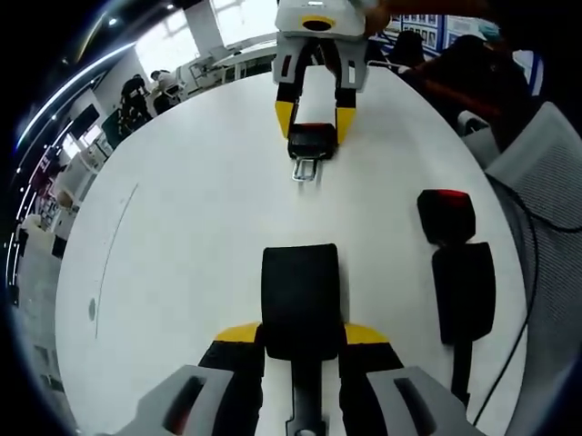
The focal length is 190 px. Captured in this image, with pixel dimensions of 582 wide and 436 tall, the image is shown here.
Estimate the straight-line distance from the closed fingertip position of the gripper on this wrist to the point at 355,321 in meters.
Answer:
0.038

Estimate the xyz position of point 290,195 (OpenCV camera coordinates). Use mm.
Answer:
(-9, -34, 183)

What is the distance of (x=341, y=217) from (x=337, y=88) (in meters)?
0.138

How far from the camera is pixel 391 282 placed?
13.3 centimetres

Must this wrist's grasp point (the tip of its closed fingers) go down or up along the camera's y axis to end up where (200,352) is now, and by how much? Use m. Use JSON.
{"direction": "down", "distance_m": 0.045}

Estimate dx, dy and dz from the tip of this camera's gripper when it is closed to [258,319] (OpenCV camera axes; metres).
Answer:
(-0.035, 0.009, 0.019)

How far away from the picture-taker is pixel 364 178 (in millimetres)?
181

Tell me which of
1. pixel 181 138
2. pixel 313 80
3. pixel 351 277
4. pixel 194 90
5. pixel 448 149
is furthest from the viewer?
pixel 194 90

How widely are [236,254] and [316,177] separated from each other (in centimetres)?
10.8

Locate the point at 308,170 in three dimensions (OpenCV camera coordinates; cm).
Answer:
(0.9, -6.5, 19.6)

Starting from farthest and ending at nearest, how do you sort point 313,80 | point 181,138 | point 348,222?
point 313,80 → point 181,138 → point 348,222

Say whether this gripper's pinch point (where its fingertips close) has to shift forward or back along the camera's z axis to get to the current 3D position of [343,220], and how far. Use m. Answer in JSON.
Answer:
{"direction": "forward", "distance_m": 0.047}

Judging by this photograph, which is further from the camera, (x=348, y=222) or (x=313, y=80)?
(x=313, y=80)

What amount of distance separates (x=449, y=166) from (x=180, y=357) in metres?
0.359

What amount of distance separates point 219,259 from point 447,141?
334 millimetres

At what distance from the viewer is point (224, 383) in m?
0.049

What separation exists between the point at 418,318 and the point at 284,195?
16.2 centimetres

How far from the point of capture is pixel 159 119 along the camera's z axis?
1.452 ft

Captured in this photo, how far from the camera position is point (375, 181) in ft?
0.585

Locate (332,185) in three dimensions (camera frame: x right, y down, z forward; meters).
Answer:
(0.032, -0.044, 0.182)

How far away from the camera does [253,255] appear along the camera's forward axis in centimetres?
16.0

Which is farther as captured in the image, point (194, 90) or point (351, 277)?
point (194, 90)

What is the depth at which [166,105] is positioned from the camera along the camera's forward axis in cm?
227.3

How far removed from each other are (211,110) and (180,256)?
1.162ft

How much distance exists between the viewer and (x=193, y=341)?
129 mm

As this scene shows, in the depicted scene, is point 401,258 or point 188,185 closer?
point 401,258

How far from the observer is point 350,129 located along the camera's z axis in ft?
0.731
